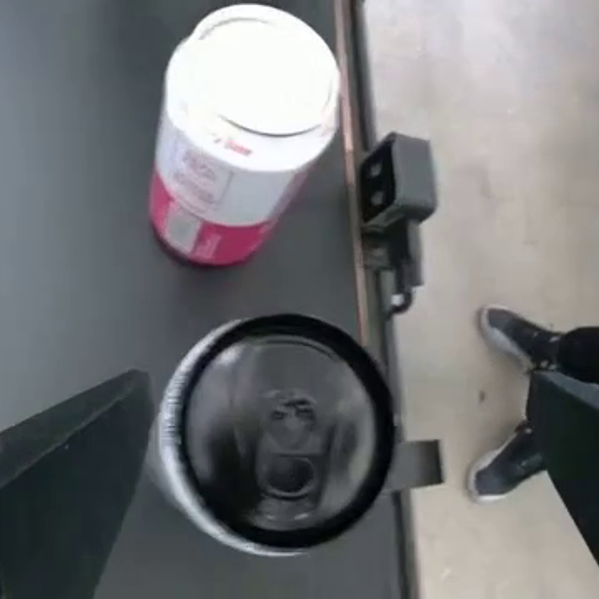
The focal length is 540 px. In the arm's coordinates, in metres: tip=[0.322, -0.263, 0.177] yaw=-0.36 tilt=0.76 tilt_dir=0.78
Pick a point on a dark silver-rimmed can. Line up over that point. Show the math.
Dark silver-rimmed can: pixel (275, 430)
Spot straight below the gripper: (328, 406)
Error right in the image ~ -0.012 m
Error up in the image ~ -0.006 m
Image right, in the arm's axes = (cos(yaw), sin(yaw)) = (cos(-0.36), sin(-0.36)) = (0.936, -0.352)
Image up, in the arm's axes = (-sin(yaw), cos(yaw)) = (0.352, 0.936)
Move = error right * image right + error up * image up = -0.012 * (0.936, -0.352) + (-0.006) * (0.352, 0.936) = (-0.013, -0.001) m
Target = tip + move = (0.322, -0.263) + (-0.013, -0.001) = (0.309, -0.264) m
Length of the move = sqrt((-0.013)**2 + (-0.001)**2) = 0.013 m
Already lined up (within 0.02 m)? 0.013 < 0.02, so yes
